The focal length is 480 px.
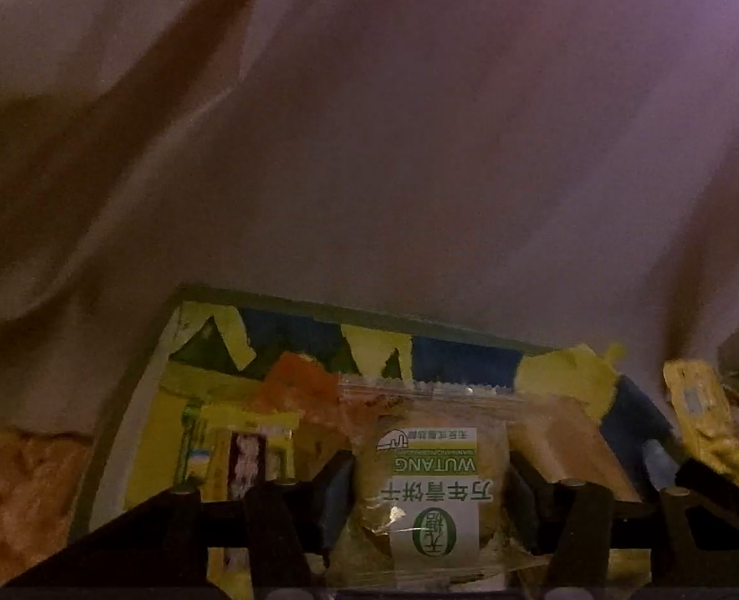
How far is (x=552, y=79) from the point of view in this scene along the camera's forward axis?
0.320 meters

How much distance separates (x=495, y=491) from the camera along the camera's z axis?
12.3 cm

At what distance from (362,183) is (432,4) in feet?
0.496

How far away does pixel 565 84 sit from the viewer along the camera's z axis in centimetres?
32.1

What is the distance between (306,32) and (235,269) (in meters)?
0.181

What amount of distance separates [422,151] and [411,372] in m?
0.165

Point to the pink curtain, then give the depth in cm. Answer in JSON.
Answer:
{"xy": [488, 131], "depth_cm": 33.9}

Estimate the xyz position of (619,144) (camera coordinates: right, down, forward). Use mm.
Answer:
(204, -136, 347)

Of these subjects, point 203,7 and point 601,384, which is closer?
point 203,7

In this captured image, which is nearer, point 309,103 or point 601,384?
point 309,103

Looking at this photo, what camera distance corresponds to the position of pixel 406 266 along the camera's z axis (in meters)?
0.377

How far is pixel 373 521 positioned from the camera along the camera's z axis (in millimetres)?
122

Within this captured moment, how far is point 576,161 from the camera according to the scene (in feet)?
1.154

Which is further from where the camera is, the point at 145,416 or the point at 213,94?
the point at 145,416

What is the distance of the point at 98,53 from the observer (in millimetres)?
172

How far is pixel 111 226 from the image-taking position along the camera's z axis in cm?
21.8

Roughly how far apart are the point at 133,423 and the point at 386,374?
0.183 m

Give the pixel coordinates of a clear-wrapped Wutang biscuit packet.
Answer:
(424, 482)

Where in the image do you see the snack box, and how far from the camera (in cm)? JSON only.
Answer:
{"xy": [125, 419], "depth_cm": 20.5}

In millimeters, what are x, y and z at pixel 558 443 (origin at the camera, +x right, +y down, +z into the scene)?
(86, 66, 200)
